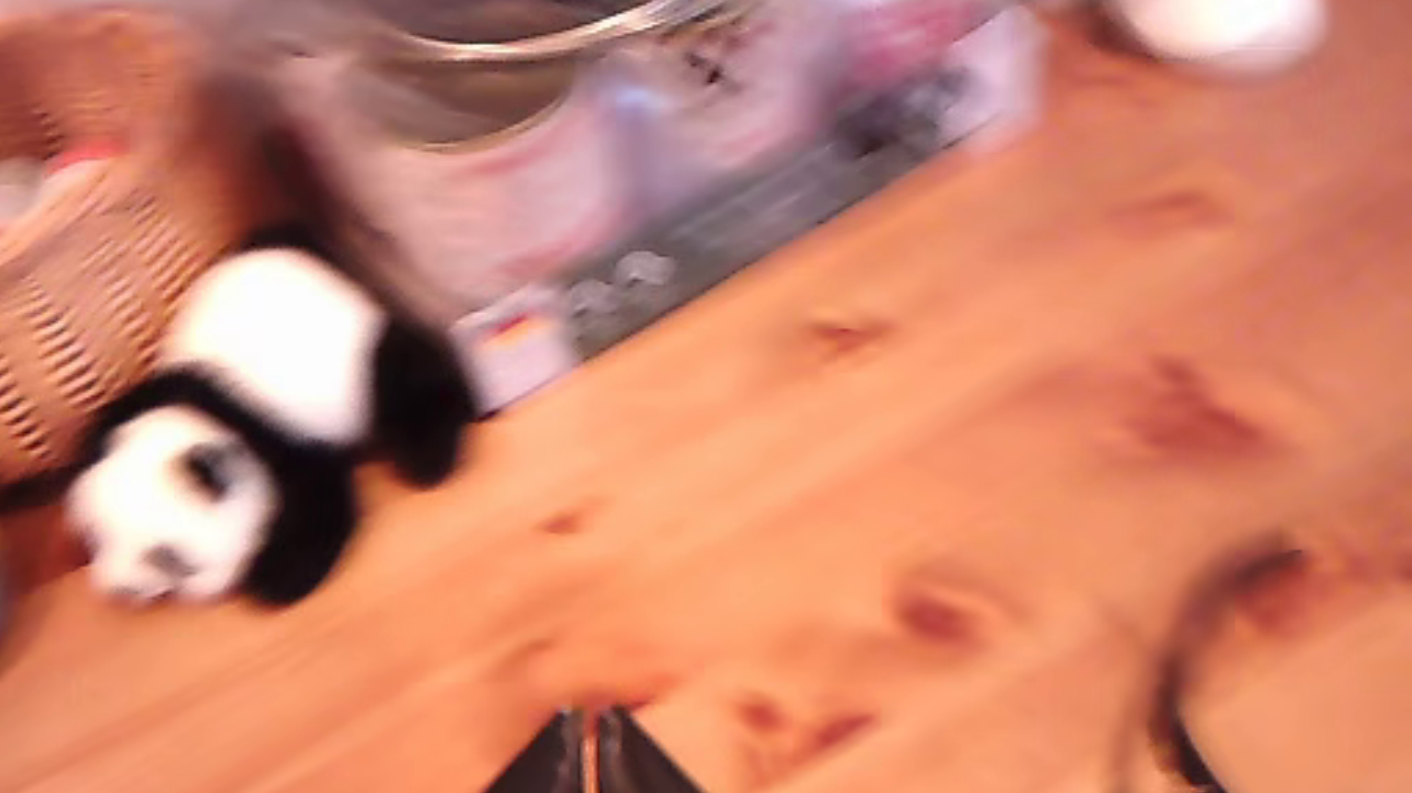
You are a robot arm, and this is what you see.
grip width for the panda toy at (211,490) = 0.098 m
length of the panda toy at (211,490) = 0.147 m
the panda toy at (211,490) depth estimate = 0.462 m
